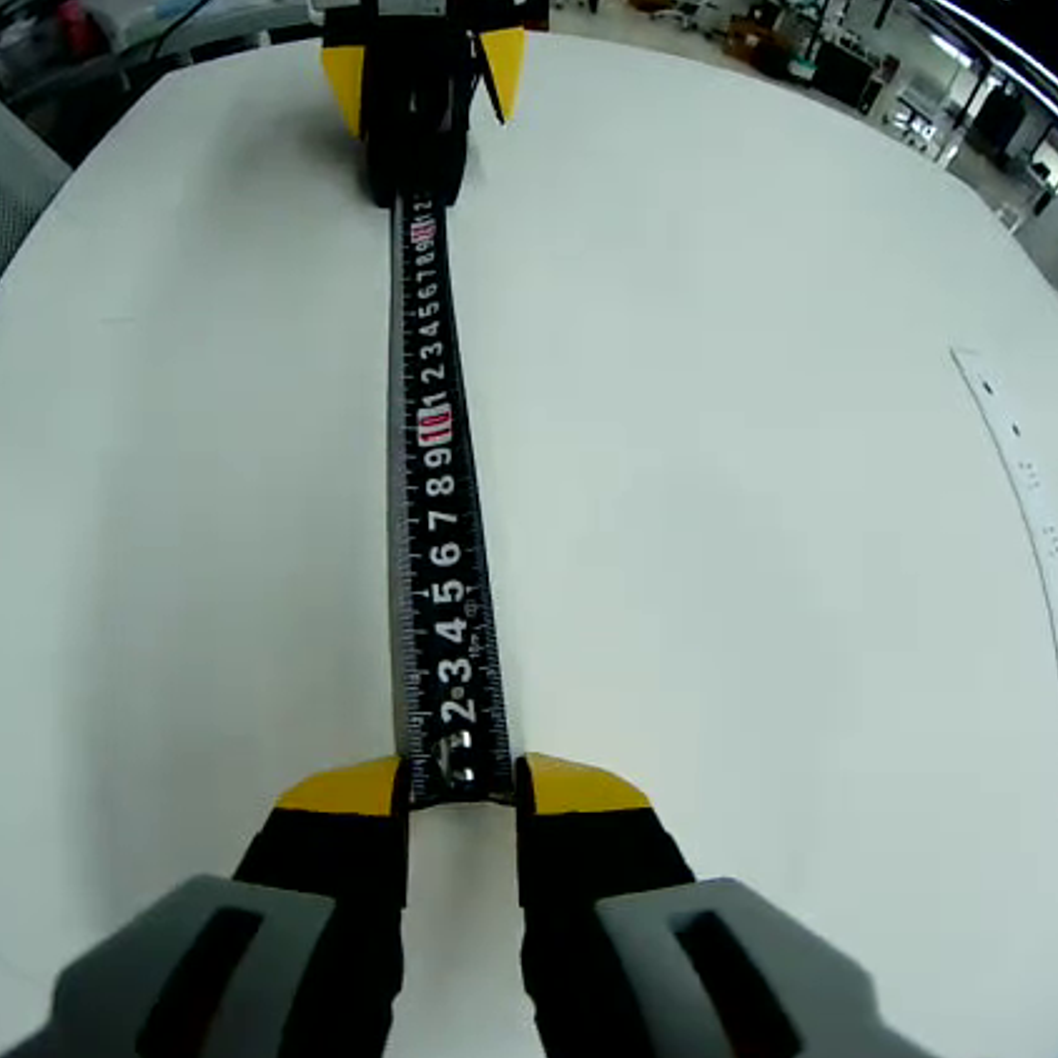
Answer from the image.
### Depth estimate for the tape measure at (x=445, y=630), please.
5.0 inches, roughly.

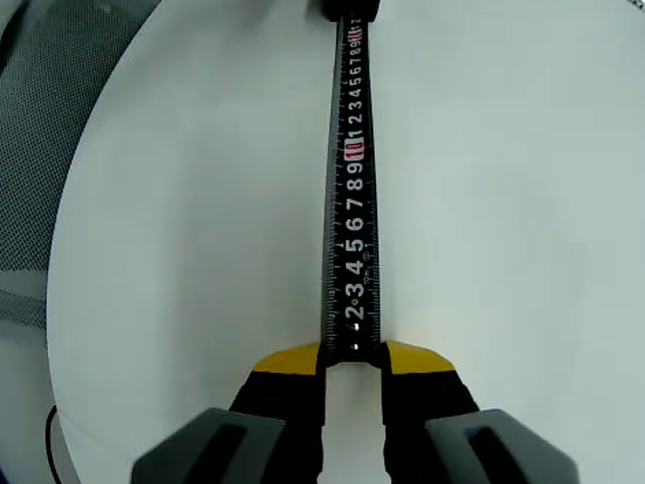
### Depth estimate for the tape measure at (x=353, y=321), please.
4.6 inches, roughly.

